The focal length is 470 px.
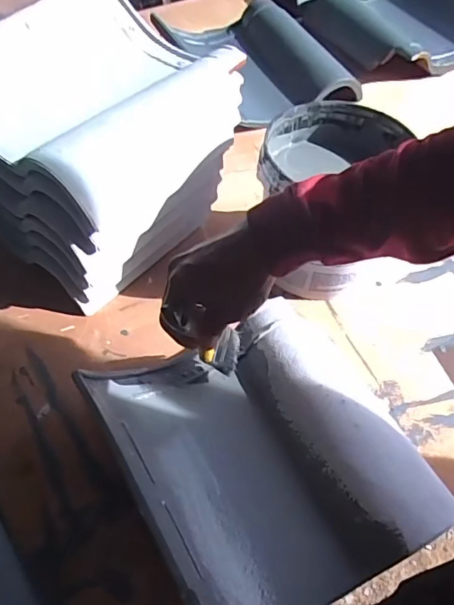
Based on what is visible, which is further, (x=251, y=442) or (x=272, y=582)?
(x=251, y=442)

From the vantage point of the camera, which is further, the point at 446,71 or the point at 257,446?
the point at 446,71

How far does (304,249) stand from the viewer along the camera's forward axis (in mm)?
400

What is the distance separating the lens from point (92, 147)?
23.14 inches

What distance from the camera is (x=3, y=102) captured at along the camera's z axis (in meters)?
0.660

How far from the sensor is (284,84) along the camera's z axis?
989 millimetres

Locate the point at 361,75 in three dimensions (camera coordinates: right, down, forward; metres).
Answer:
(0.276, -0.457, 1.048)

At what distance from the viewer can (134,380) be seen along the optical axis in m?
0.548

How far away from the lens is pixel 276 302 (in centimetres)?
59.7

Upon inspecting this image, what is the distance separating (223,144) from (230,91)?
0.065 metres

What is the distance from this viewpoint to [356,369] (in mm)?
602

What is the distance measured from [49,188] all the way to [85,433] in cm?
28.2

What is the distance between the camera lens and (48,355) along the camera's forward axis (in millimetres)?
608

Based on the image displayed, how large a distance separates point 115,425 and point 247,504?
0.162m

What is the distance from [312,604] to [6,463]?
35.4 cm

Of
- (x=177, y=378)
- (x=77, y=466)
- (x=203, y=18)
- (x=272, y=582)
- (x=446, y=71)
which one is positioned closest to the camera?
(x=272, y=582)

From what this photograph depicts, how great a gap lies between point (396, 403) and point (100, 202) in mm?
439

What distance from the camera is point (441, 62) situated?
3.542 ft

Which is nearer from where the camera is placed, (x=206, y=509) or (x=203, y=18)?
(x=206, y=509)

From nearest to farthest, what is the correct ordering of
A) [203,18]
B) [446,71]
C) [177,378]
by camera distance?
[177,378]
[446,71]
[203,18]

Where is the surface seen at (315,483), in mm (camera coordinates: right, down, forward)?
(95, 195, 487)

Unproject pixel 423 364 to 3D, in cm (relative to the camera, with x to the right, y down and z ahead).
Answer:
(26.4, 8.7, 63.4)

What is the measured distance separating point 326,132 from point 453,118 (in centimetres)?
68.5
